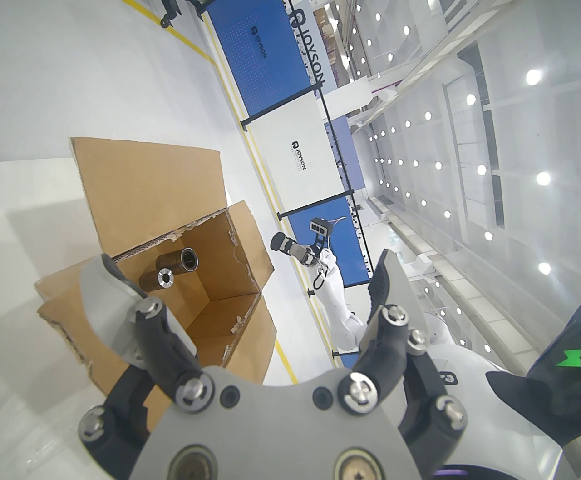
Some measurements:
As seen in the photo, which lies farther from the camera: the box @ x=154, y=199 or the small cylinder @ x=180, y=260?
The small cylinder

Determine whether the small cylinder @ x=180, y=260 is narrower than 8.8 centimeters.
Yep

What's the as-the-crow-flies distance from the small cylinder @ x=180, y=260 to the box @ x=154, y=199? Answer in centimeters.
18.2 centimeters

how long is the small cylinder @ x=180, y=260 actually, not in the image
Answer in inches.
3.3 inches

